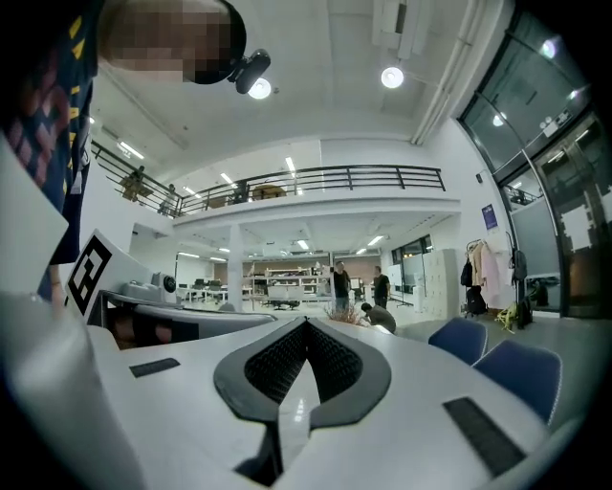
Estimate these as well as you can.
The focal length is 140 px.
How far does the camera sit from the spot at pixel (212, 227), in feet? Tell me briefly.
=> Maybe 10.3ft.
How far does the camera sit from the spot at pixel (200, 128), in feet? Answer in a sentence.
=> I'd say 10.1ft.
Okay, the spot at pixel (331, 277) versus the spot at pixel (384, 294): which one's closer to the camera? Tell me briefly.
=> Closer: the spot at pixel (331, 277)
The spot at pixel (355, 157) closer than 20ft to the lens? (Y/N)
=> Y.
Next, the distance between the spot at pixel (355, 157) and the spot at pixel (255, 216). (in feet) Tell me briefly.
=> Around 9.7ft.
